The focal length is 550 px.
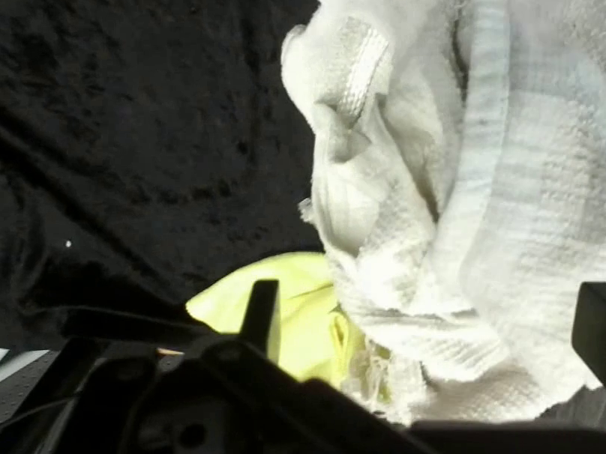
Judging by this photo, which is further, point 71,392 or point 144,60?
point 71,392

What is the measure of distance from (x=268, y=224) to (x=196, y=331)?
0.13 m

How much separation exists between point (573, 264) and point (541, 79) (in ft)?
0.22

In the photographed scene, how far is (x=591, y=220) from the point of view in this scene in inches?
7.53

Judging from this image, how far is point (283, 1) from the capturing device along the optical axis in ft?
1.03

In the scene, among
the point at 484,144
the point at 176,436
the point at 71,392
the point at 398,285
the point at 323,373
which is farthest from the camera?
the point at 71,392

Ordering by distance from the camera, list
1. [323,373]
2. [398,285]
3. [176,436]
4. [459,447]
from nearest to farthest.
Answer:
[459,447], [176,436], [398,285], [323,373]

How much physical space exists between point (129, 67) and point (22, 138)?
11.0 cm

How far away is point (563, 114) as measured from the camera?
0.608 feet

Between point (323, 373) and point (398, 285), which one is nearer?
point (398, 285)

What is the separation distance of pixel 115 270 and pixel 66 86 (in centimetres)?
15.5

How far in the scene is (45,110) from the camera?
388mm

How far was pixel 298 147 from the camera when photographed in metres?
0.36

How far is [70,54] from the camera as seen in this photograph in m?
0.36

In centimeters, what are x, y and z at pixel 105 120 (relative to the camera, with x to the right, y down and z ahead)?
(-13.5, -7.3, 38.3)

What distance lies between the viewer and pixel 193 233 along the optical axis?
0.42m

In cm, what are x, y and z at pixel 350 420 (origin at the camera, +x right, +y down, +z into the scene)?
(0.8, 3.1, 8.7)

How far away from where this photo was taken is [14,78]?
38.0cm

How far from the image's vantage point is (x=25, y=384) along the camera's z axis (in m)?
1.33

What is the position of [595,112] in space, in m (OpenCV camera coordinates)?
(0.101, -0.039, 0.185)

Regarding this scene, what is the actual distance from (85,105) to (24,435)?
0.23 metres

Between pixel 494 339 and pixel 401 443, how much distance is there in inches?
8.36
